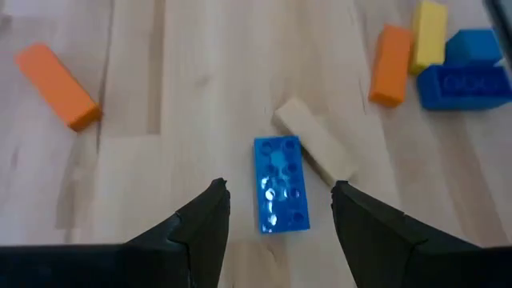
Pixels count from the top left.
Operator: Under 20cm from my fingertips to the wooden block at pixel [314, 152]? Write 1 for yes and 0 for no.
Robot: 1
